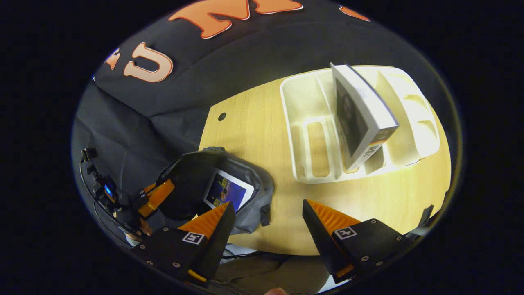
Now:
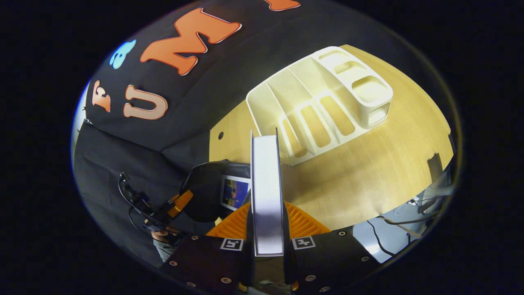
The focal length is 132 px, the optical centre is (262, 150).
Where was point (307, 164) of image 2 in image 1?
[326, 186]
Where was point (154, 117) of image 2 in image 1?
[153, 80]
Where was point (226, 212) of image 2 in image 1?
[206, 209]
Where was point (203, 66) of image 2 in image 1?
[234, 34]
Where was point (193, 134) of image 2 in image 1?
[191, 107]
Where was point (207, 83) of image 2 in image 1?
[230, 53]
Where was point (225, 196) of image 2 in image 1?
[212, 193]
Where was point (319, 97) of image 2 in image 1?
hidden
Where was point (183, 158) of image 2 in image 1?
[171, 131]
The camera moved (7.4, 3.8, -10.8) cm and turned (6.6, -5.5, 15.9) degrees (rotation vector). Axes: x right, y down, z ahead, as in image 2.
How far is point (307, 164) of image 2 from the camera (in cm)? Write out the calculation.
Same point in image 1: (326, 186)
Lens distortion: too large to triangulate
Depth ~ 37.4 cm
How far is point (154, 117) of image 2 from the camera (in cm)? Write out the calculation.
Same point in image 1: (153, 80)
Lens distortion: too large to triangulate
Depth ~ 57.9 cm
